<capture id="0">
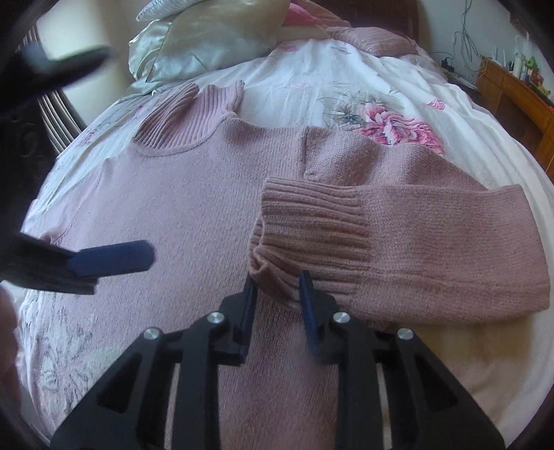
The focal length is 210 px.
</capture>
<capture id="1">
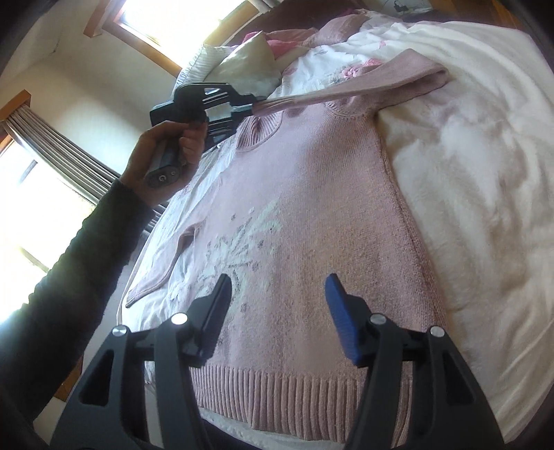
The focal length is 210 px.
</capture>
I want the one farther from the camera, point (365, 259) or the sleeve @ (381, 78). the sleeve @ (381, 78)
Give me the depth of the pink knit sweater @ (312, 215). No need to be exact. 25 cm
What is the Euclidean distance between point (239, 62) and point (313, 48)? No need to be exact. 40 cm
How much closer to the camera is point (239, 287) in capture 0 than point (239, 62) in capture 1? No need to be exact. 65 cm
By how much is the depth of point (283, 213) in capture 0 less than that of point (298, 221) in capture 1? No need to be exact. 14 cm
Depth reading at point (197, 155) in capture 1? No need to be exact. 25 cm
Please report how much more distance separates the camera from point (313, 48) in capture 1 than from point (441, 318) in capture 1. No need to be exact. 71 cm
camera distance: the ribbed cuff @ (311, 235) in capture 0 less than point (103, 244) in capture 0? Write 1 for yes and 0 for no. 1
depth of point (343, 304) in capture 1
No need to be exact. 9 cm
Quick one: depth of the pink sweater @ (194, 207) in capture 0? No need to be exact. 17 cm
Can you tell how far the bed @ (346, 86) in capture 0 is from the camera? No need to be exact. 31 cm
